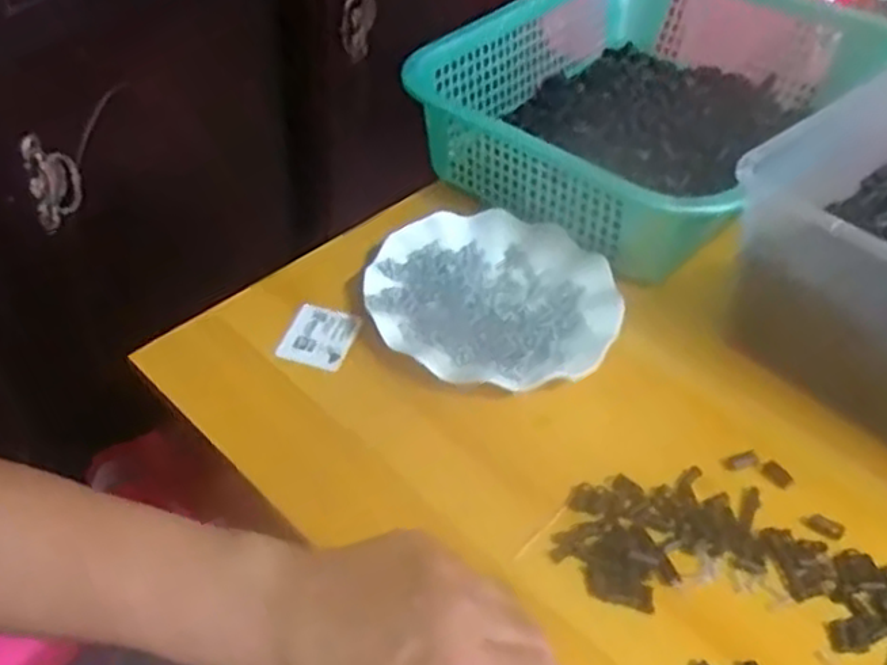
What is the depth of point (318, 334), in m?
0.649
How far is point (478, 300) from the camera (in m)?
0.644
